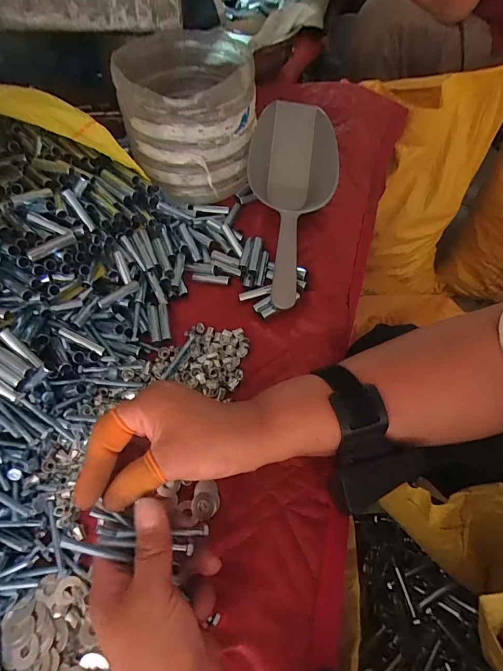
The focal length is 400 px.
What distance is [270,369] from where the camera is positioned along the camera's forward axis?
0.382m

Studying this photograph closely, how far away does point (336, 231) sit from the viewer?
1.591ft

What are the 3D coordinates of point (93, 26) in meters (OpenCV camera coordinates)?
(-0.203, -0.396, 0.504)

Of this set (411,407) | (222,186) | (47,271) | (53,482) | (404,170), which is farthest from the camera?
(404,170)

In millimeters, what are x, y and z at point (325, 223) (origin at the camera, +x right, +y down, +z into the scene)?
(89, -136, 479)

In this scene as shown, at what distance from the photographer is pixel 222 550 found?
0.996 feet

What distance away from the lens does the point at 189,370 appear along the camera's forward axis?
0.389 meters

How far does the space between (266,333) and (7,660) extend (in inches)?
12.85

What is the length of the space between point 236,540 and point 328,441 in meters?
0.109

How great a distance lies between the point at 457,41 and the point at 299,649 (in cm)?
106.8

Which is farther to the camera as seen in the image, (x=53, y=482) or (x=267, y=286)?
(x=267, y=286)

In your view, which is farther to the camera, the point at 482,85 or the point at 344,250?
the point at 482,85

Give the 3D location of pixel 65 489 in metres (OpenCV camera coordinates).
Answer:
(-0.162, 0.135, 0.347)

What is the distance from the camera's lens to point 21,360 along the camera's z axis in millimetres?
350

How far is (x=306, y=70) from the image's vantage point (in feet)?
2.863

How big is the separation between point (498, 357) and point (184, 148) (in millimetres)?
362

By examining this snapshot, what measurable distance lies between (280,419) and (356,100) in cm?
55.1

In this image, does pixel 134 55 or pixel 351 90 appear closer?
pixel 134 55

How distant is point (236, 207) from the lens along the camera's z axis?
1.608ft

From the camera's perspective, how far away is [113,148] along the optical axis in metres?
0.418

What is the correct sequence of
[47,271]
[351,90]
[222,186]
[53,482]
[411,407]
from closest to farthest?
[411,407] → [53,482] → [47,271] → [222,186] → [351,90]

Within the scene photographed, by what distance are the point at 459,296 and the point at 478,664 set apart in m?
0.759

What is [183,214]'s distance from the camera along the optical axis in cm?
47.2
